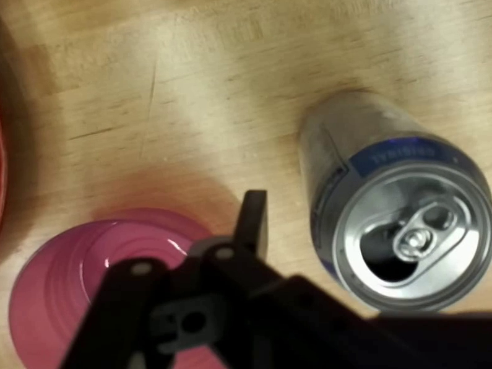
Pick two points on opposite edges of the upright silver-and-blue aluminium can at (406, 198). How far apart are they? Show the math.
True span ≈ 6.2 cm
Opposite edges: (308, 213), (488, 186)
Apparent span = √((488 - 308)² + (213 - 186)²) = 182 px
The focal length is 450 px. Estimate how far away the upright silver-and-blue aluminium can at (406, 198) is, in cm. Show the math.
Distance from the camera = focal length × true span / apparent span = 450 × 6.2 / 182 = 15.3 cm
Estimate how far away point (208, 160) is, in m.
0.256
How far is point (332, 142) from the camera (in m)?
0.186
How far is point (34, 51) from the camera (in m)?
0.237
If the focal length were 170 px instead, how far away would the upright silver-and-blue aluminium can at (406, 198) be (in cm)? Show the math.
Distance from the camera = focal length × true span / apparent span = 170 × 6.2 / 182 = 5.8 cm
